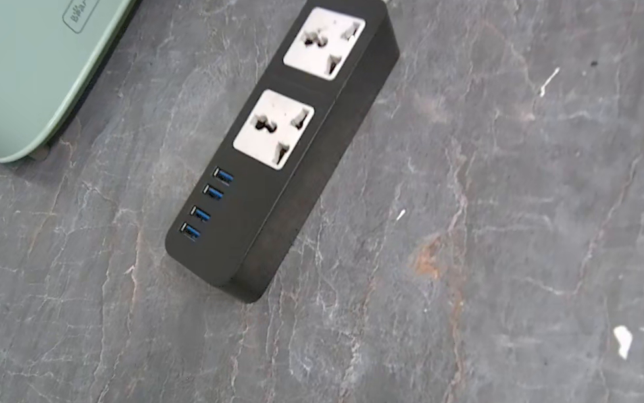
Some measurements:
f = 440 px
Range to the point at x=363, y=278? In m, please. Answer: 0.213
Which of these is closer to the viewer: the point at x=521, y=51 or the point at x=466, y=299? Answer: point at x=466, y=299
dist the point at x=508, y=173 to the point at x=477, y=344? In m, please. Answer: 0.076
Does the point at x=508, y=173 appear deeper in the image than the point at x=14, y=188? Write 1 for yes and 0 for no. Answer: 0
